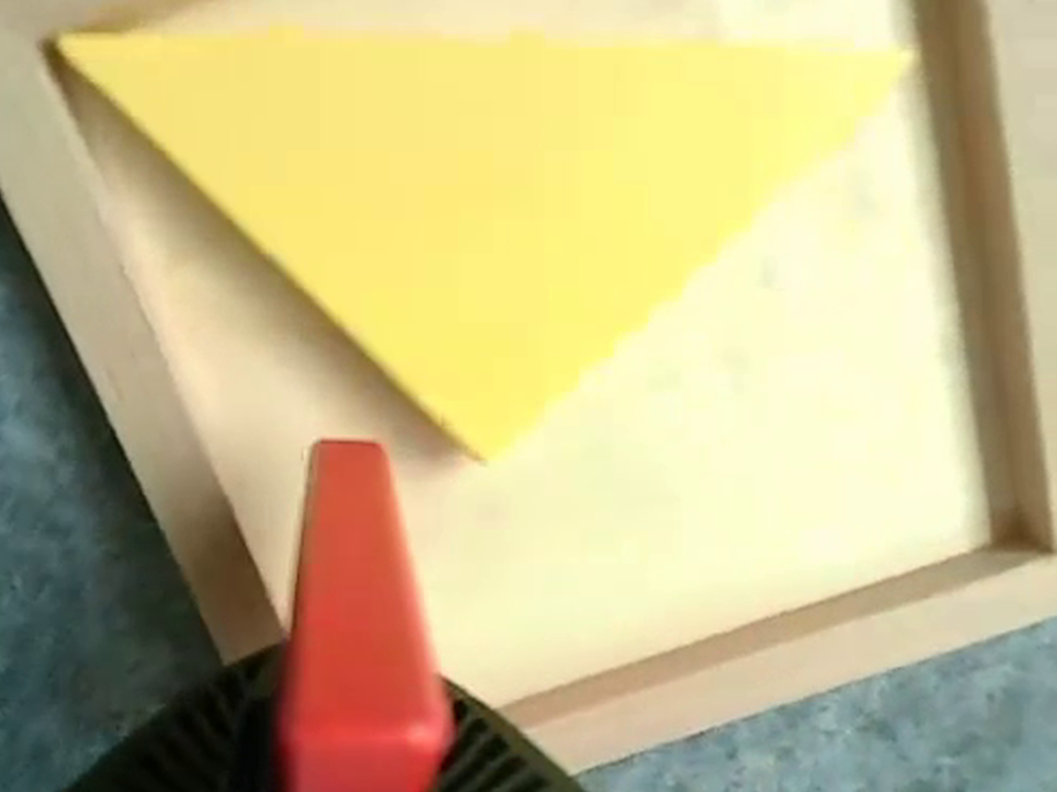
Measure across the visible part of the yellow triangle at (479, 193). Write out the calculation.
Actual span ≈ 4.7 cm
Edges: (473, 450), (484, 39)
Span in pixels = √((484 - 473)² + (450 - 39)²) = 411 px
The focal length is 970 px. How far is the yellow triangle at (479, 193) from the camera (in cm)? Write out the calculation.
Depth = focal length × actual span / span in pixels = 970 × 4.7 / 411 = 11.1 cm
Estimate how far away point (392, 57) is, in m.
0.108
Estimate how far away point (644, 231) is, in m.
0.116
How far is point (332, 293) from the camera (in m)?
0.116
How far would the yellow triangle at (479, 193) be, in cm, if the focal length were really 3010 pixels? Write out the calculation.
Depth = focal length × actual span / span in pixels = 3010 × 4.7 / 411 = 34.4 cm
